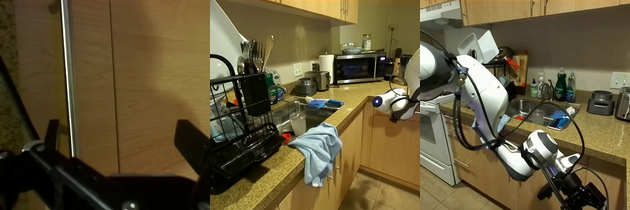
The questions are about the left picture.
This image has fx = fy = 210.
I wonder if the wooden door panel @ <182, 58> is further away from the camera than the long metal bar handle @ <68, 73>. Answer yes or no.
yes
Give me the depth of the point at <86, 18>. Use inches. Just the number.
9.7
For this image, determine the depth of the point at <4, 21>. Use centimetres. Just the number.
16.1
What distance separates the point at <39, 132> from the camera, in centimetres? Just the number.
20.8
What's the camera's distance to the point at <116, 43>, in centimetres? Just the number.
27.3
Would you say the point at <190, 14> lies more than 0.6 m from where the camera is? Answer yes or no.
no
